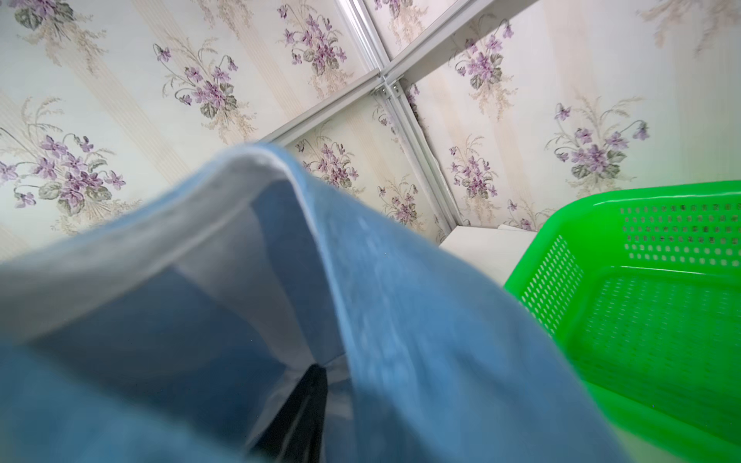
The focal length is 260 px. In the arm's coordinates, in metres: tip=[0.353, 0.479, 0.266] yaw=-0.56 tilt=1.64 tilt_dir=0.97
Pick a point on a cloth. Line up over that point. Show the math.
Cloth: pixel (433, 396)
Going straight down, the gripper lands: below the image
Offset right in the image ≈ 0.024 m
Offset up in the image ≈ -0.025 m, after correcting for the viewing angle (in raw pixels, the point is above the landing spot)
Image right, in the arm's axes = (cos(yaw), sin(yaw)) = (cos(-0.56), sin(-0.56)) = (0.847, -0.531)
Image up, in the arm's axes = (-sin(yaw), cos(yaw)) = (0.531, 0.847)
Move = offset right * image right + offset up * image up = 0.024 * (0.847, -0.531) + (-0.025) * (0.531, 0.847) = (0.007, -0.034) m
Goal = tip + move = (0.353, 0.479) + (0.007, -0.034) = (0.360, 0.445) m
Distance to move = sqrt(0.007^2 + (-0.034)^2) = 0.035 m
Lined up already (within 0.02 m)? 0.035 >= 0.02, so no
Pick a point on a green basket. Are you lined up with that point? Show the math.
Green basket: pixel (626, 277)
Going straight down, the gripper lands: below the image
Offset right in the image ≈ 0.232 m
Offset up in the image ≈ 0.225 m
Image right, in the arm's axes = (cos(yaw), sin(yaw)) = (cos(-0.56), sin(-0.56)) = (0.847, -0.531)
Image up, in the arm's axes = (-sin(yaw), cos(yaw)) = (0.531, 0.847)
Move = offset right * image right + offset up * image up = 0.232 * (0.847, -0.531) + 0.225 * (0.531, 0.847) = (0.316, 0.067) m
Goal = tip + move = (0.353, 0.479) + (0.316, 0.067) = (0.669, 0.546) m
Distance to move = sqrt(0.316^2 + 0.067^2) = 0.323 m
Lined up (within 0.02 m)? 0.323 >= 0.02, so no
